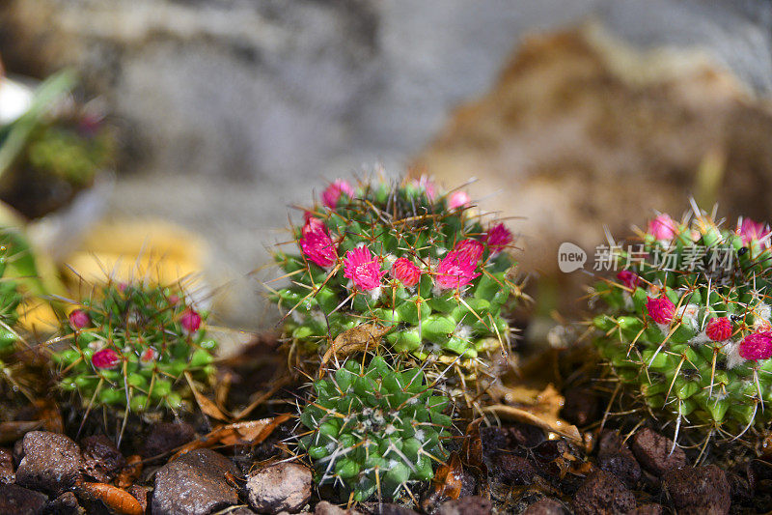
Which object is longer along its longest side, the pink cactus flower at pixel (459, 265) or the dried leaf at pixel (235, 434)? That's the dried leaf.
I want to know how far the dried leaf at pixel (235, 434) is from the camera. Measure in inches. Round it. About 10 in.
